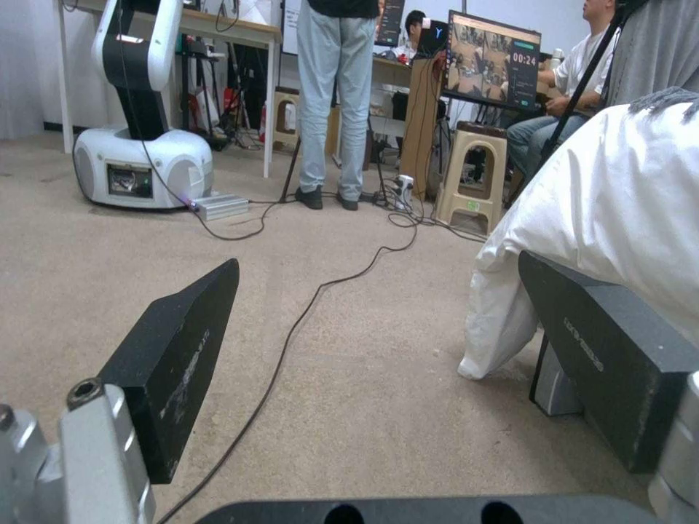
- Camera-to-point at 212,227 range?
- 1.48 meters.
- How far from the camera would you say the point at 389,421 is?
- 0.75 meters, roughly.
- Where along the depth axis is the point at 25,97, counting from the camera?
- 2.30 meters or so.
